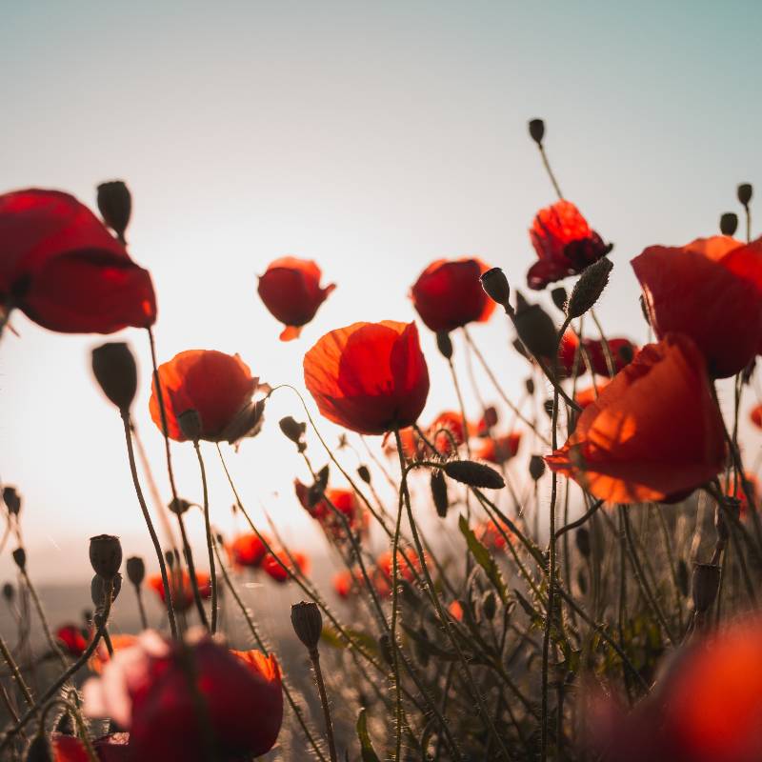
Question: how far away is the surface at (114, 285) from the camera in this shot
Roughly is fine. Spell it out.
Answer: Thirty-one centimetres

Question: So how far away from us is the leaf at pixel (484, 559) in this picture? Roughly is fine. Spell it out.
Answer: Forty-four centimetres

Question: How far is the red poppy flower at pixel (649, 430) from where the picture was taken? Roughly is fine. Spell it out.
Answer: Twenty-eight centimetres

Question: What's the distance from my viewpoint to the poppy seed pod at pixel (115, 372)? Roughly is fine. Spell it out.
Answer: Thirty-two centimetres

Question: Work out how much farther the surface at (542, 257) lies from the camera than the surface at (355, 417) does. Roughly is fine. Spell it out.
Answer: Fourteen centimetres

